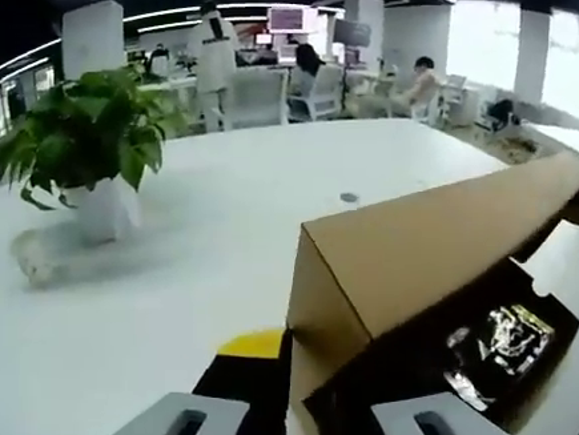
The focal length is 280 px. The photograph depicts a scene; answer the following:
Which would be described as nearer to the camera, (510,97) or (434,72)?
(434,72)

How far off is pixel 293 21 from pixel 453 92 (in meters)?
3.000

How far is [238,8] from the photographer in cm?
519.0

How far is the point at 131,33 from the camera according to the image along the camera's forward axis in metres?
4.658

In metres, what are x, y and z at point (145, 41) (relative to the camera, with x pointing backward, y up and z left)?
(-4.921, 3.956, 3.352)

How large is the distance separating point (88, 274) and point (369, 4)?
758.5 cm

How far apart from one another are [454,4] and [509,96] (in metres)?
2.387

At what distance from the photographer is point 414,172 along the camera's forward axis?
69.3cm

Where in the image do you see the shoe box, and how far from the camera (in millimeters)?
(491, 361), 190 millimeters

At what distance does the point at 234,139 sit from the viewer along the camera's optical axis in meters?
0.920

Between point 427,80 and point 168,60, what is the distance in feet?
14.445

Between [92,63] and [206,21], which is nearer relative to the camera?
[206,21]

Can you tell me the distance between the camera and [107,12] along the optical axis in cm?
314.3

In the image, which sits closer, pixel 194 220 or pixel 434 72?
pixel 194 220

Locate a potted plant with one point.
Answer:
(87, 146)

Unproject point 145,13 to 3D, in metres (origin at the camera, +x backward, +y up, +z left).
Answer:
(-4.459, 4.473, 3.291)

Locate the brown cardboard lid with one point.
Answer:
(427,242)

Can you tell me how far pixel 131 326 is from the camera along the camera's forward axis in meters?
0.309

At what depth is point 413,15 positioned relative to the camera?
4.921 metres

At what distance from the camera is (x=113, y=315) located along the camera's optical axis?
1.048ft
